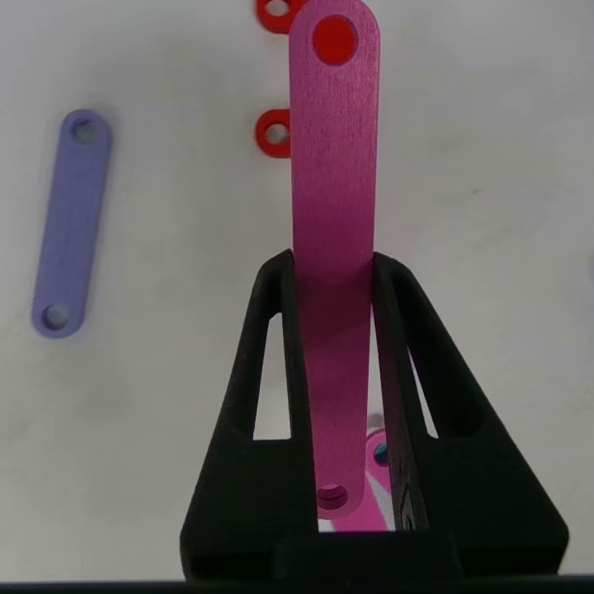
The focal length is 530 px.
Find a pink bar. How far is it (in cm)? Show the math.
Pixel: (335, 205)
Opposite edges: (294, 266), (371, 265)
Apparent span = √((371 − 294)² + (266 − 265)²) = 77 px
Real span ≈ 1.7 cm
Distance from the camera = focal length × real span / apparent span = 530 × 1.7 / 77 = 11.7 cm
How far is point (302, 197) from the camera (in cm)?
11.5
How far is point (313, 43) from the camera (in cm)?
10.4
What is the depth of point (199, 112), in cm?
21.4
